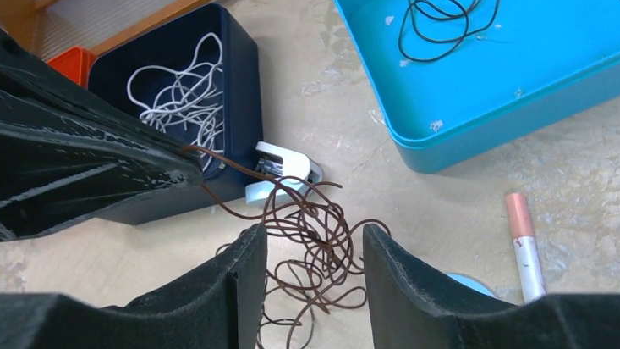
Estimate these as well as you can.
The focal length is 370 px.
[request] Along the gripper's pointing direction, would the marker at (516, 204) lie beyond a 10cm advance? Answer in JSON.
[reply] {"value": false}
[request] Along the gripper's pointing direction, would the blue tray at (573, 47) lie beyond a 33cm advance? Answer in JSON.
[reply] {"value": false}
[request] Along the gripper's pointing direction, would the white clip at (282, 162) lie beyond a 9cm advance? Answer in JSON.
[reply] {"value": true}
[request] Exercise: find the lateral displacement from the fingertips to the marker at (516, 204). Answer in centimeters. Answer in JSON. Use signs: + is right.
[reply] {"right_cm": 13.5}
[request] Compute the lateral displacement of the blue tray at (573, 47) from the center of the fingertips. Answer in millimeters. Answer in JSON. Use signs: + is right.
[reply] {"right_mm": 189}
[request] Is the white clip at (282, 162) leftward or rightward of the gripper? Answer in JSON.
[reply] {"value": "left"}
